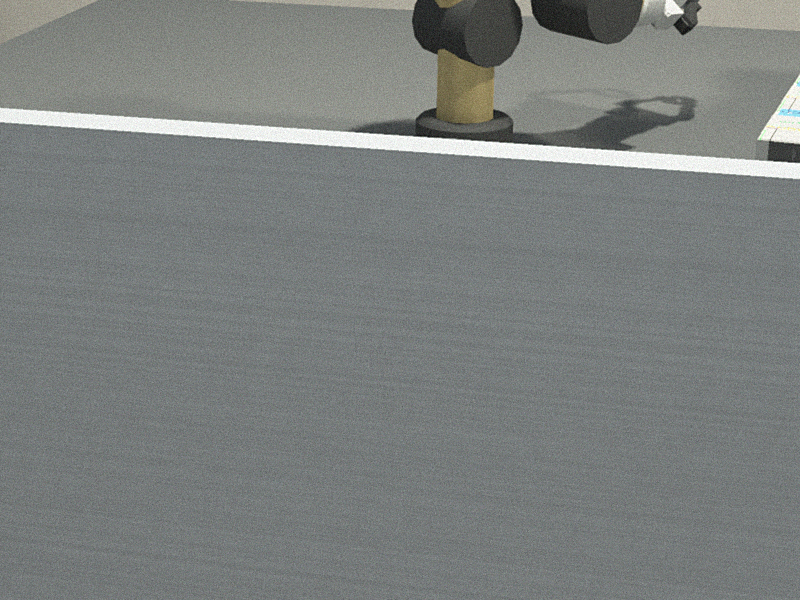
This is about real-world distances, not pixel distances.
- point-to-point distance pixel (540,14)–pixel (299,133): 102.8 centimetres
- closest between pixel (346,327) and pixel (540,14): Pixel (346,327)
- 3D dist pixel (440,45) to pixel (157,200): 100.8 centimetres
